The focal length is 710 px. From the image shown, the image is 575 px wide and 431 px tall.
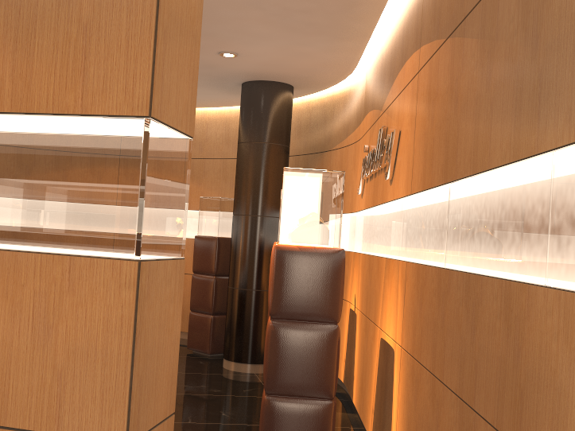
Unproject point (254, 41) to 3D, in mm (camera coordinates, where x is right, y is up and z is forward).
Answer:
(-299, 1586, 6442)

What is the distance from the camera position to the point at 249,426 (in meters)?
5.69

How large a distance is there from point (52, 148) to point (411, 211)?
2.69 metres

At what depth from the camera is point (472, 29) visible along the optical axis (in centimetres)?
315

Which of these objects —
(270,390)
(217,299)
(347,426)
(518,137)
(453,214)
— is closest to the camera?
(518,137)

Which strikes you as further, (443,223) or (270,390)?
(270,390)

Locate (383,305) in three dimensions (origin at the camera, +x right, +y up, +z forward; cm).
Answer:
(68, -64, 505)

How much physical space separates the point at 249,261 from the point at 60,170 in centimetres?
598

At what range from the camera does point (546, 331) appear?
2.08m

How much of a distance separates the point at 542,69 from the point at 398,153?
8.51ft

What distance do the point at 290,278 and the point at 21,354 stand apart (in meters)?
2.67

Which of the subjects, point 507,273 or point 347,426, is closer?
point 507,273

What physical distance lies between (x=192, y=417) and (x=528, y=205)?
4187 mm

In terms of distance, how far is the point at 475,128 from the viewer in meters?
2.99

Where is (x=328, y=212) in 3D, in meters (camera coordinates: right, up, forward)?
(0.26, 0.02, 4.61)

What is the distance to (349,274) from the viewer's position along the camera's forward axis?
7.33 m

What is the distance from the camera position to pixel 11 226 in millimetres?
2024

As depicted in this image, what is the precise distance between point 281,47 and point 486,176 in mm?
4125

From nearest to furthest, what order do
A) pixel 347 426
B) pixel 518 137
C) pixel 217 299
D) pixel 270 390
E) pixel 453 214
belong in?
pixel 518 137
pixel 453 214
pixel 270 390
pixel 347 426
pixel 217 299

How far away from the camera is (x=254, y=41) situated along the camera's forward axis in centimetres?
645

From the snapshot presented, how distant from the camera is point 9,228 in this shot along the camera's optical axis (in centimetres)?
203

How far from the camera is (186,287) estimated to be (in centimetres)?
1003

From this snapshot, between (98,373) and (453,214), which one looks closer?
(98,373)
